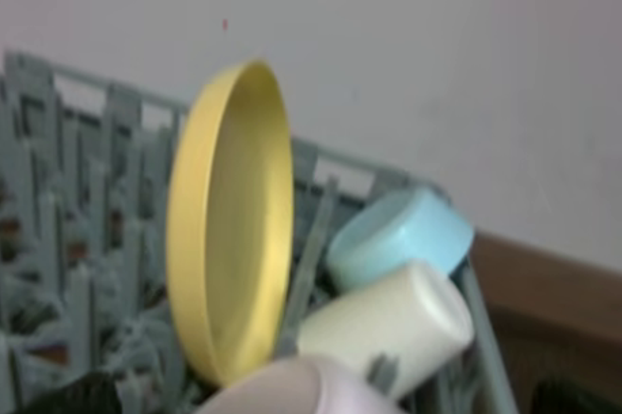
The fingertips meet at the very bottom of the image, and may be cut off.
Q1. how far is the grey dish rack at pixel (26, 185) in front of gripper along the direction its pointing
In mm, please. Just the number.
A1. 254

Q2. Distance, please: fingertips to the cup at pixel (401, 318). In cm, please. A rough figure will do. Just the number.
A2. 14

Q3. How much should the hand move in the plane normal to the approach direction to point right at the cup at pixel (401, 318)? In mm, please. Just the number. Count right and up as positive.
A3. (43, -66)

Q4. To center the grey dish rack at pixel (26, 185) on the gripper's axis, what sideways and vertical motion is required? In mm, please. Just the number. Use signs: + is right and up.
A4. (-228, -38)

